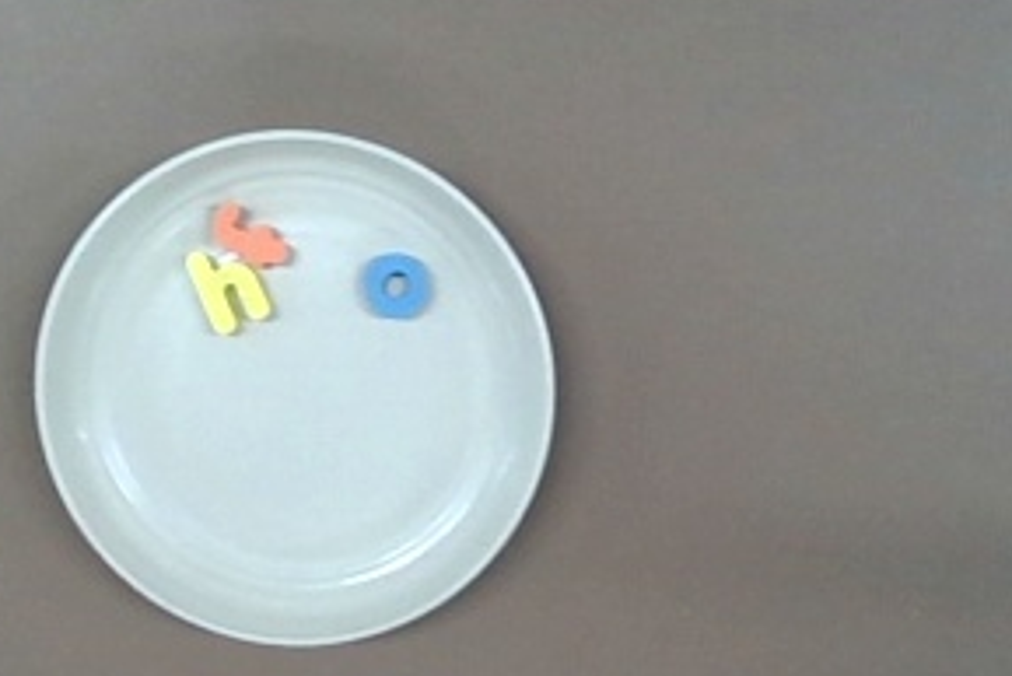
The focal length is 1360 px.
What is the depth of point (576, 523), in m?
0.551
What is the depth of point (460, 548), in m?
0.540
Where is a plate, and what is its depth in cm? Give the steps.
Location: (299, 474)
Opposite edges: (36, 387), (551, 387)
Size in the image = 551 - 36 = 515 px
True size ≈ 19.8 cm
Distance from the camera = focal length × true size / size in the image = 1360 × 19.8 / 515 = 52.3 cm
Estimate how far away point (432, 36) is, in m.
0.512
